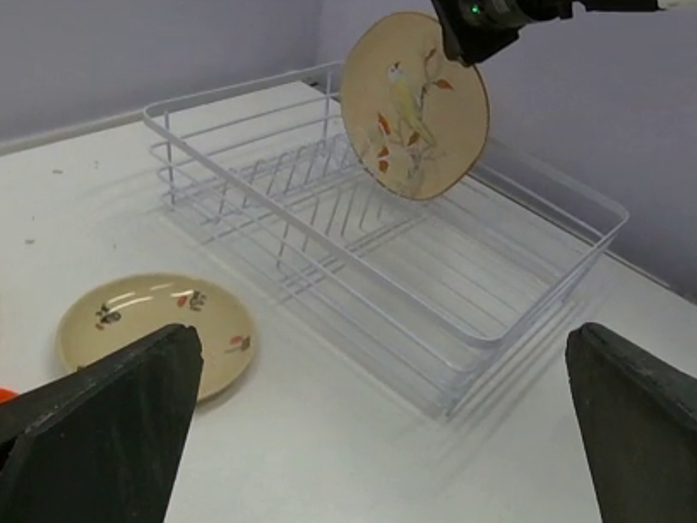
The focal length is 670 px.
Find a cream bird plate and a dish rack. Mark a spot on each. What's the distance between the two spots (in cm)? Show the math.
Cream bird plate: at (413, 103), depth: about 73.4 cm
Dish rack: at (497, 270), depth: about 75.2 cm
Offset across the image: about 20.5 cm
Depth offset = 75.2 - 73.4 = 1.8 cm
Total distance = sqrt(offset across the image^2 + depth offset^2) = sqrt(20.5^2 + 1.8^2) = 20.6 cm
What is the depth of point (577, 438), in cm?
58.0
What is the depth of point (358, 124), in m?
0.783
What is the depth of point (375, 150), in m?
0.776
